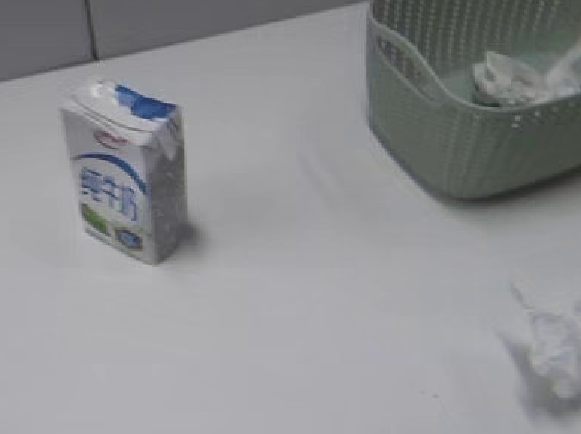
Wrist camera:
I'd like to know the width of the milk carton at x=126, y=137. Best guess: 6.8 cm.
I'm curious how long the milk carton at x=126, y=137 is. Probably 10.5 cm.
